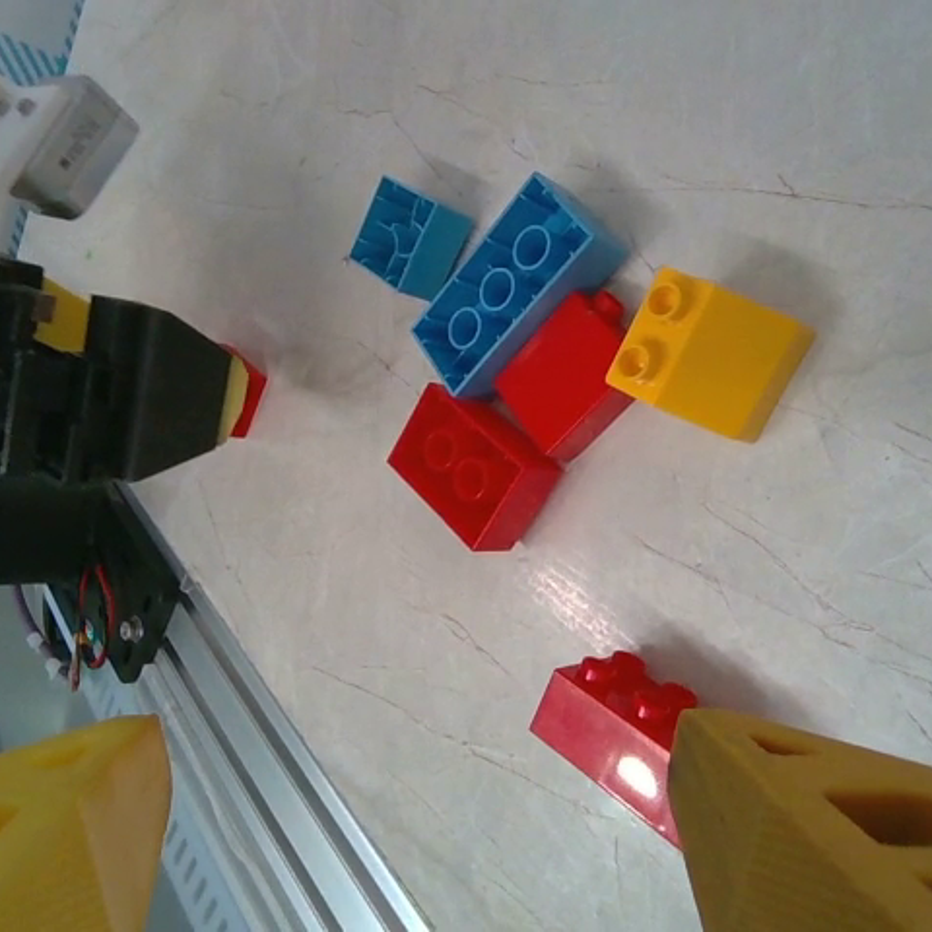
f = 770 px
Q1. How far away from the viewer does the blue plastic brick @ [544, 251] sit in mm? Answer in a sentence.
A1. The camera is separated from the blue plastic brick @ [544, 251] by 230 millimeters.

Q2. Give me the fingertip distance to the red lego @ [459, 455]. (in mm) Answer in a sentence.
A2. The gap from the gripper tips to the red lego @ [459, 455] is around 150 millimeters.

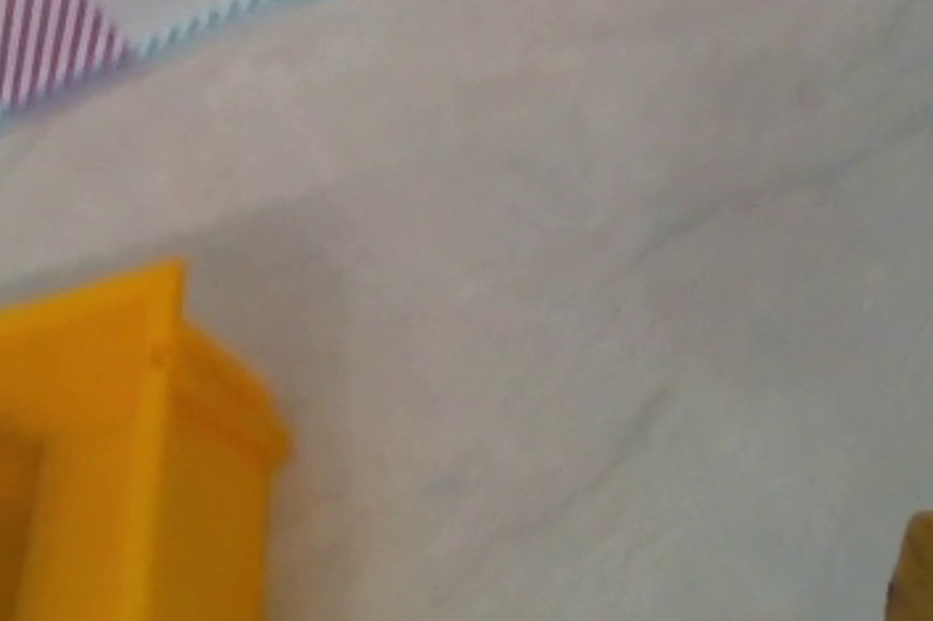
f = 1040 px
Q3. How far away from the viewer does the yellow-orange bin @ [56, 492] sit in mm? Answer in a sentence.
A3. The camera is separated from the yellow-orange bin by 384 millimeters.

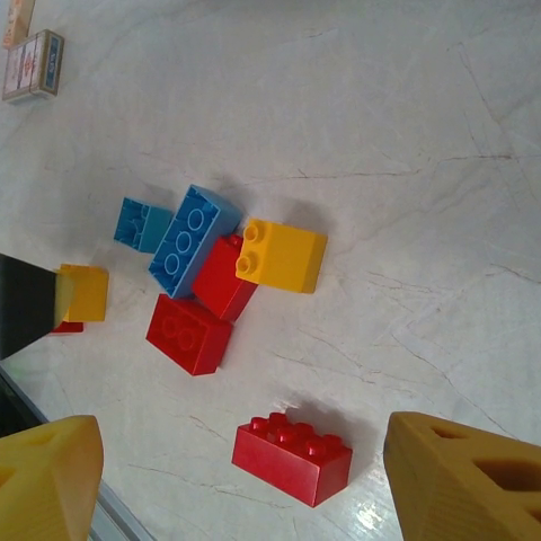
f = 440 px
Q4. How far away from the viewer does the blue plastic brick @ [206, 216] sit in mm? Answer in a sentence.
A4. The camera is separated from the blue plastic brick @ [206, 216] by 261 millimeters.

